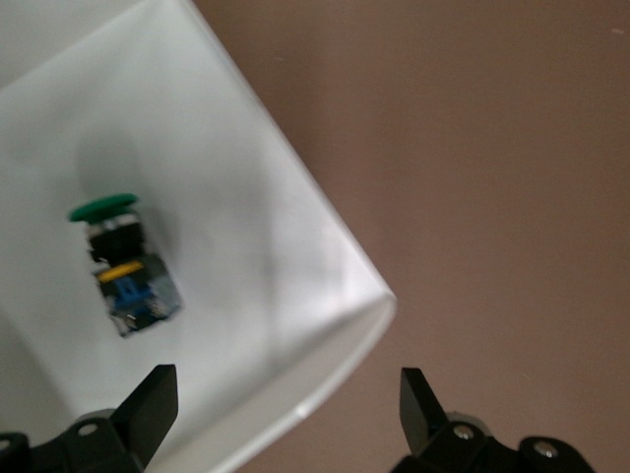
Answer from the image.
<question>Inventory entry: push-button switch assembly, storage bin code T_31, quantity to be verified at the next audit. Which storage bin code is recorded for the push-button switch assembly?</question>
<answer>The recorded storage bin code is T_31.</answer>
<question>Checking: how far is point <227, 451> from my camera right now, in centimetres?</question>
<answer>Approximately 20.9 centimeters</answer>
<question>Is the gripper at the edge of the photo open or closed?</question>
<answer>The gripper is open, as its two black fingers are spread apart.</answer>
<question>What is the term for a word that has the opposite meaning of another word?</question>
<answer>A word that has the opposite meaning of another word is called an antonym.</answer>
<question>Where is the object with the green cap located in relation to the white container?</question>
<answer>The object with the green cap is inside the white container.</answer>
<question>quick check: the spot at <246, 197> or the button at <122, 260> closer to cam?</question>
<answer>The button</answer>
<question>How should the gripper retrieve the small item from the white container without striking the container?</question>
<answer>The gripper should approach from above, clear the container's walls, and grasp the item gently by its sides.</answer>
